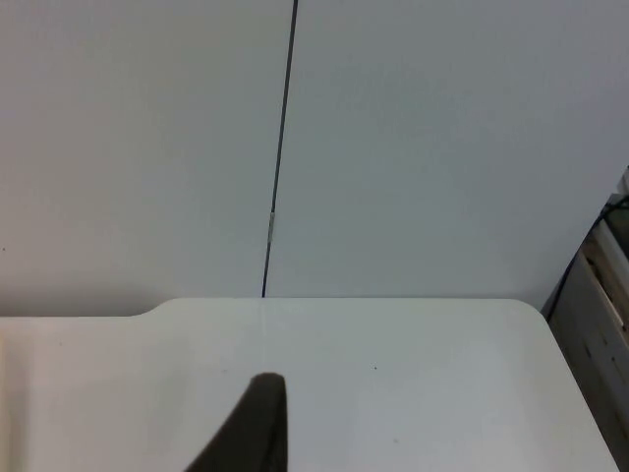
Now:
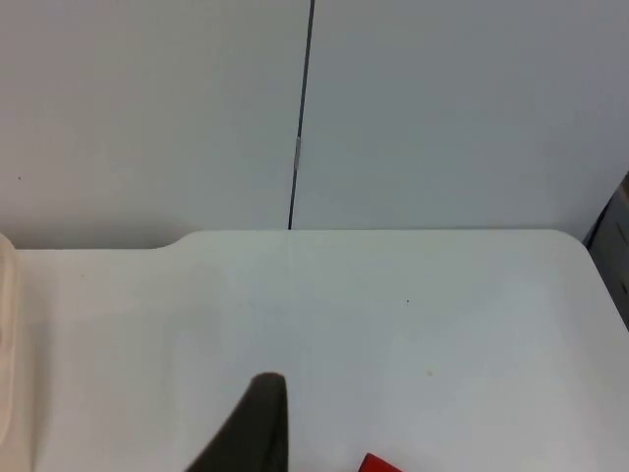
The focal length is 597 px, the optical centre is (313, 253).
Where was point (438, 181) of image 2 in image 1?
[404, 253]
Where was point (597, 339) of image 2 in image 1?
[554, 406]
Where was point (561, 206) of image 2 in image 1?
[519, 278]
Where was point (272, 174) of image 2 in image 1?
[247, 246]
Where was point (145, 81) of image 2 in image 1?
[130, 162]
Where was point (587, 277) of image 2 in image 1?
[545, 345]
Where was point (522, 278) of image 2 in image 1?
[484, 346]
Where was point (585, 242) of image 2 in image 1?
[544, 311]
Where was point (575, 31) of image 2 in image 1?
[523, 124]
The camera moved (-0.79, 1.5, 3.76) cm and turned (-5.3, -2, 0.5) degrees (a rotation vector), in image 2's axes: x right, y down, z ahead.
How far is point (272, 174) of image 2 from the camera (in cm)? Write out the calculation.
Match in image 1: (247, 246)
Lens distortion: small
With the camera's turn undone = (247, 246) rotated by (5.3, 2, -0.5) degrees = (267, 191)
Parallax in y = 191 - 174 = 17 px
Pixels from centre = 191 - 253 = -62 px
Depth = (focal length × move down - pixels from centre × move ahead) / parallax = (597 × 1.5 - (-62) × 3.76) / 17 = (895.5 - (-233.12)) / 17 = 1128.62 / 17 = 66.4 cm
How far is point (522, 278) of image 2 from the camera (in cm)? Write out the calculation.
Match in image 1: (484, 346)
Lens distortion: small
With the camera's turn undone = (484, 346) rotated by (5.3, 2, -0.5) degrees = (506, 289)
Parallax in x = 506 - 522 = -16 px
Pixels from centre = 506 - 313 = 193 px
Depth = (focal length × move right - pixels from centre × move ahead) / parallax = (597 × (-0.79) - 193 × 3.76) / (-16) = (-471.63 - 725.68) / (-16) = -1197.31 / (-16) = 74.8 cm
